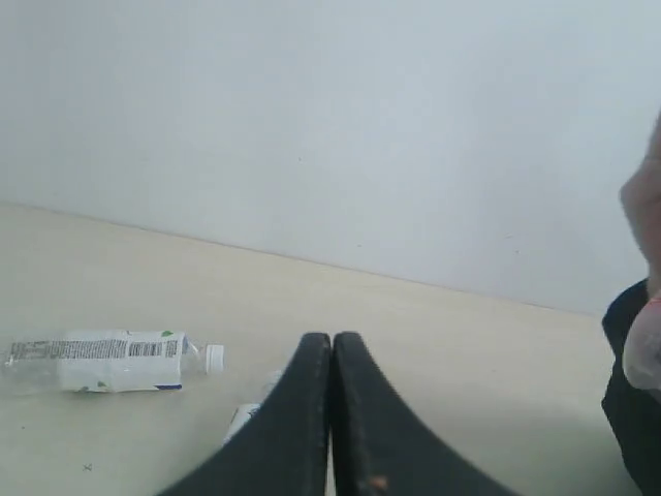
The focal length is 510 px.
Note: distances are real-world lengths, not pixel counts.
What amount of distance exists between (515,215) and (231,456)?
61.7 cm

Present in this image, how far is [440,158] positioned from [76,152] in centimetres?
51.8

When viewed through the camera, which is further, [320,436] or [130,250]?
[130,250]

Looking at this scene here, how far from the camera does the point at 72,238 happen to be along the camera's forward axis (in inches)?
29.90

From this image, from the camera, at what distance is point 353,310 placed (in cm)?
66.7

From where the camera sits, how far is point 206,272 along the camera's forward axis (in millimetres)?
716

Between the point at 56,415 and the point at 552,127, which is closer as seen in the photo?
the point at 56,415

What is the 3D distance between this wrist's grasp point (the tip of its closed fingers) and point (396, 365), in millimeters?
495

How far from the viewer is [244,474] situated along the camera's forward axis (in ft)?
0.212

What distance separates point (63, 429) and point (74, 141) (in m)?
0.414

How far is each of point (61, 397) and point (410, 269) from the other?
0.449 metres

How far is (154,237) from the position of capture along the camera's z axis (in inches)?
30.60

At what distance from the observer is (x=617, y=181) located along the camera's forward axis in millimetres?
581

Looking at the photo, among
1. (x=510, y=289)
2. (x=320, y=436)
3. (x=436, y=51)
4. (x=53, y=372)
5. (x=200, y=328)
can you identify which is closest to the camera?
(x=320, y=436)

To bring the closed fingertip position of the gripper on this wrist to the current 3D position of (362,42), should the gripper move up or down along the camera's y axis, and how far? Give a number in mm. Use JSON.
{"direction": "up", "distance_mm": 236}

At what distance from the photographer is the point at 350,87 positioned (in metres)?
0.594

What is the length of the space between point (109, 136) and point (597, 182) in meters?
0.631

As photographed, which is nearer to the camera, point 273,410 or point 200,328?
point 273,410

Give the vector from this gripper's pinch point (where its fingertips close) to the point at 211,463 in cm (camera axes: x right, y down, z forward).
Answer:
(-1.5, -0.1, -5.2)

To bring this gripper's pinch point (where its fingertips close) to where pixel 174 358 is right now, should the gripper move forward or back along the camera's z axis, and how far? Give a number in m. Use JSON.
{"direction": "forward", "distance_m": 0.394}

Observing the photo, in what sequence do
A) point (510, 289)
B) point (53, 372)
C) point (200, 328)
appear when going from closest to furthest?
point (53, 372), point (200, 328), point (510, 289)

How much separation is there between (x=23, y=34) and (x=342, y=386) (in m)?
0.745

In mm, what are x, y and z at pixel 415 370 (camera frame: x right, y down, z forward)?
(100, 163, 587)

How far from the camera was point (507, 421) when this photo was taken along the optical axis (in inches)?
21.16

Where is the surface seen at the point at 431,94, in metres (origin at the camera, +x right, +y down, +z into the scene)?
(0.116, -0.151, 0.576)

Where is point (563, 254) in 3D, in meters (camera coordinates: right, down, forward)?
(0.297, 0.033, 0.649)

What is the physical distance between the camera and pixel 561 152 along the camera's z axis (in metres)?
0.577
